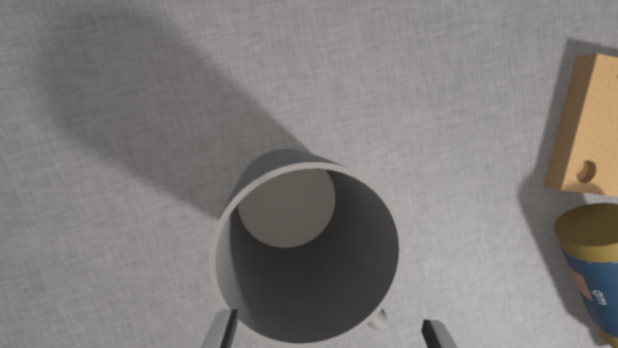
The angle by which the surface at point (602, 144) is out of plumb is 90°.
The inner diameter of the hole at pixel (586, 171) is 1.8 cm.
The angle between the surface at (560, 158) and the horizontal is 90°.
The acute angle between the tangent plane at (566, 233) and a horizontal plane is 90°.
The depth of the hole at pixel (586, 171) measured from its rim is 0.7 cm.
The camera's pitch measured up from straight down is 14°.
